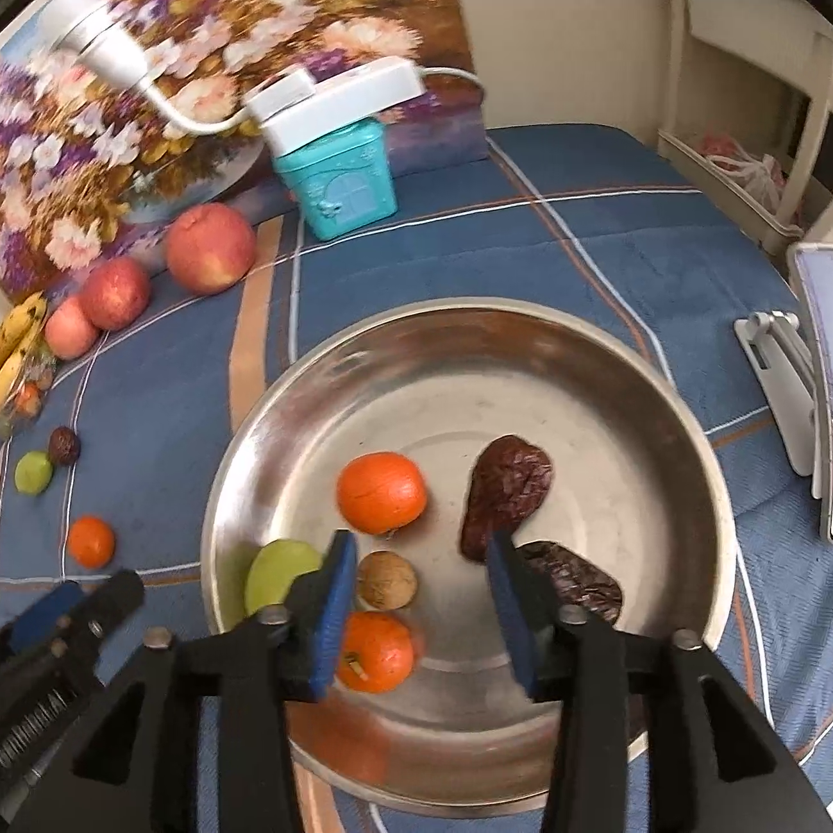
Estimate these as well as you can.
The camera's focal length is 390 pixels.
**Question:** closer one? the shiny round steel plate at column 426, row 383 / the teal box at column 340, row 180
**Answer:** the shiny round steel plate

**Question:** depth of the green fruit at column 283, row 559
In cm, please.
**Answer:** about 15.0 centimeters

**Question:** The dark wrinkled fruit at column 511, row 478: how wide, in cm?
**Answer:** about 2.7 centimeters

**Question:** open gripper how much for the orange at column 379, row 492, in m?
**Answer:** about 0.037 meters

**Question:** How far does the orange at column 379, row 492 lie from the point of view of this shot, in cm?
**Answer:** about 15.1 centimeters

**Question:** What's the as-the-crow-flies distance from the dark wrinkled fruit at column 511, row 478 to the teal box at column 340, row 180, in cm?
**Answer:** about 23.6 centimeters

